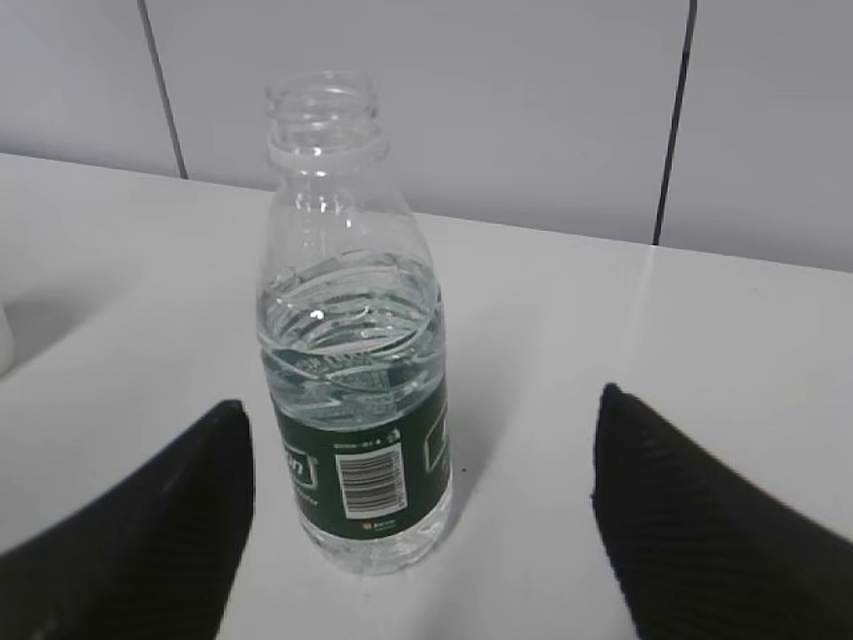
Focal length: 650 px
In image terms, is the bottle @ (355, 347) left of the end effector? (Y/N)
Y
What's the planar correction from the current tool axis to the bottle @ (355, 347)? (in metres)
left by 0.019 m and down by 0.022 m
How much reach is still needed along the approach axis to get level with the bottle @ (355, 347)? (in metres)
approx. 0.073 m
